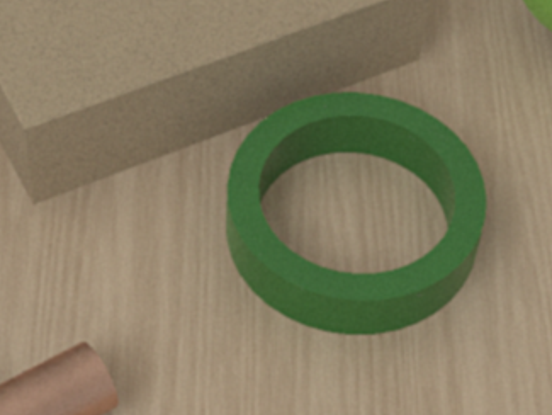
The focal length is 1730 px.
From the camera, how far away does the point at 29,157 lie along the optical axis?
65.9 cm

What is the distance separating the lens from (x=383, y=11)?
698 millimetres

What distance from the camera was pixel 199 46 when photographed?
26.48 inches

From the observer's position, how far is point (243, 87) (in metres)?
0.691

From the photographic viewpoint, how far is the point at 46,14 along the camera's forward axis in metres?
0.679
